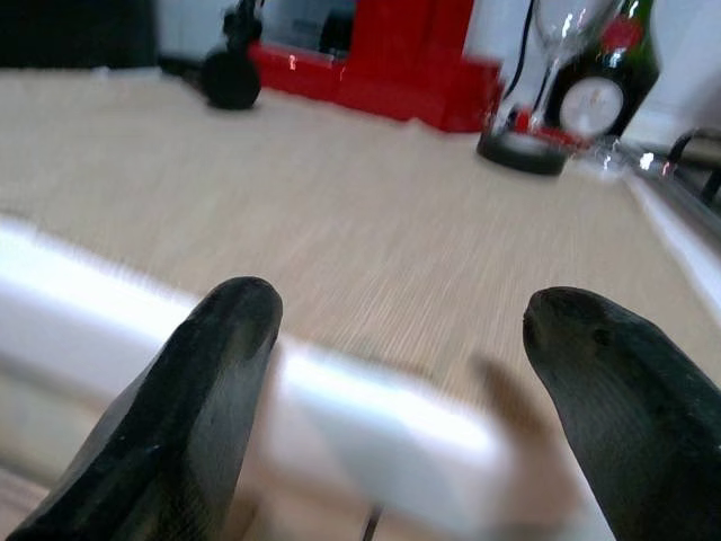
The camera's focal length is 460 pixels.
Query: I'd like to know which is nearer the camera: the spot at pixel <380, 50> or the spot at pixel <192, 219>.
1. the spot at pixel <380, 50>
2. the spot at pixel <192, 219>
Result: 2.
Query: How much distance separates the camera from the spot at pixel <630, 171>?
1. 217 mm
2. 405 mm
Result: 2.
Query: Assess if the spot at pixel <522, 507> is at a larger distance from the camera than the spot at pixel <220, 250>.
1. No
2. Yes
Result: 1.
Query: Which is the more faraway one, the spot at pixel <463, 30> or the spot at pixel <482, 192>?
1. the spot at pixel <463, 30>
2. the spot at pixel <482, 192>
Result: 1.
